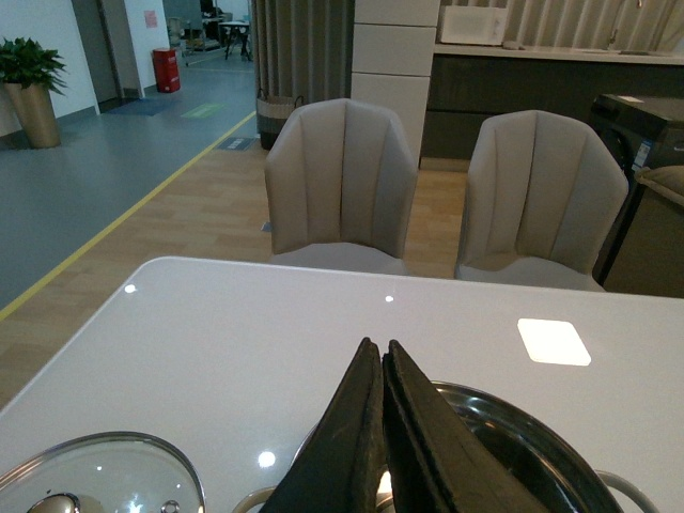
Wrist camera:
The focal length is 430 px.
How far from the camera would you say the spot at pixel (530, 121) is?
1.244 metres.
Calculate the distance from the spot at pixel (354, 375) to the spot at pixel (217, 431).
0.469 metres.
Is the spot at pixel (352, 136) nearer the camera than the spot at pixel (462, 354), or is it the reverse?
The spot at pixel (462, 354).
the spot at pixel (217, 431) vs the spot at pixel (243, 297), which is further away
The spot at pixel (243, 297).
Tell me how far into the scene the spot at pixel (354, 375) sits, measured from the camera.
0.084 metres.
